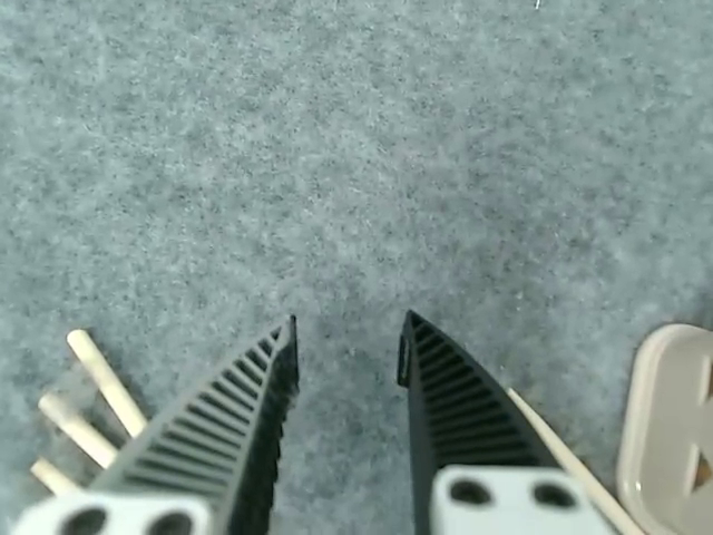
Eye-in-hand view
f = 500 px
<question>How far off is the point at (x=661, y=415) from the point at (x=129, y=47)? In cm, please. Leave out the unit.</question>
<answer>21.2</answer>
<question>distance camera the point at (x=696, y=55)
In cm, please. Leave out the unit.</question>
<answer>20.4</answer>
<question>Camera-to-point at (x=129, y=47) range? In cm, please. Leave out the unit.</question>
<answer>17.0</answer>
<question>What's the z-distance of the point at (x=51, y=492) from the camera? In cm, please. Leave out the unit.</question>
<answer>14.1</answer>
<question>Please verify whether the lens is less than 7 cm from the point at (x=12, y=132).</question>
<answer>No</answer>
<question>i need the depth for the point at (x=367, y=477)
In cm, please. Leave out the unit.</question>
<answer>15.5</answer>
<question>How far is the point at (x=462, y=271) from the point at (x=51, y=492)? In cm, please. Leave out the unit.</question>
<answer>14.0</answer>
